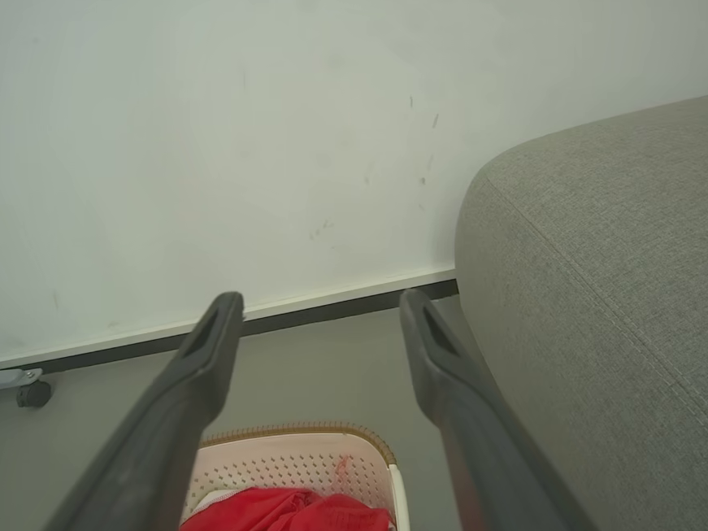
Input: Find the depth of the spot at pixel (23, 247). (in m) No need to be exact. Use a full sentence.
Output: The photo places the spot at pixel (23, 247) at a depth of 0.70 m.
Input: depth check: the spot at pixel (519, 176) vs the spot at pixel (219, 171), which is farther
Use a full sentence.
Output: Of the spot at pixel (519, 176) and the spot at pixel (219, 171), the more remote from the camera is the spot at pixel (219, 171).
Input: Is the spot at pixel (164, 459) nearer than 0.04 m to the camera or not? True or false?
Output: False
Input: Taking 1 m as the threshold, is the spot at pixel (440, 130) beyond it from the camera? True or false?
Output: False
Input: In terms of distance from the camera, does the spot at pixel (183, 203) exceed the spot at pixel (584, 491)? True or false?
Output: True
Input: Any idea how far the spot at pixel (23, 247) is from the spot at pixel (219, 171) in m? No need to be exact. Use a full sentence.
Output: The spot at pixel (23, 247) and the spot at pixel (219, 171) sit about 0.43 m from each other.
Input: Distance of the spot at pixel (440, 130) relative to the spot at pixel (519, 176) in m? No need to be exact. Use a full sentence.
Output: Measured point to point, the spot at pixel (519, 176) and the spot at pixel (440, 130) are 0.22 m apart.
